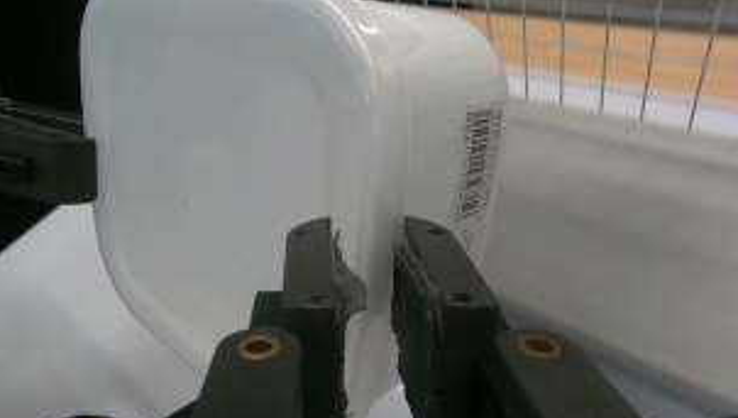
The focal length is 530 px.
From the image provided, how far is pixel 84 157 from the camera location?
0.176 m

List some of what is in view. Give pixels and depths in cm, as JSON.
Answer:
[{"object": "container", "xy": [218, 147], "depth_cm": 15.4}]

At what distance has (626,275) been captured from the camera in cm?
28.1

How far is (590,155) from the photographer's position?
0.343 metres

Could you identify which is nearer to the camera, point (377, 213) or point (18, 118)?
point (377, 213)

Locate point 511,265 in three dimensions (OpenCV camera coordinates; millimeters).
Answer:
(78, 31, 301)

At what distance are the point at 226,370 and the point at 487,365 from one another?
3.5 centimetres

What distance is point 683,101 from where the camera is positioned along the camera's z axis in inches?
14.12

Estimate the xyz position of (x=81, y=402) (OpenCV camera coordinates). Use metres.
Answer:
(-0.186, 0.125, 0.323)

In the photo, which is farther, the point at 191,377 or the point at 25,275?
the point at 25,275

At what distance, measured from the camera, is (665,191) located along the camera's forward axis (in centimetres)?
31.0

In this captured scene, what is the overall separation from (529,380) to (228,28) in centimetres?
10.7

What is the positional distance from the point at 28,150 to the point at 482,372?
16.6 centimetres

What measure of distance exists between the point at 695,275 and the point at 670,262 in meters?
0.012

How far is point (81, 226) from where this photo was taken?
44.7 cm

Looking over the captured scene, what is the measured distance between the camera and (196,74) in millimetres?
148

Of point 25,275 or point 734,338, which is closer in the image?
point 734,338

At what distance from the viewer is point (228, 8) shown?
0.420ft
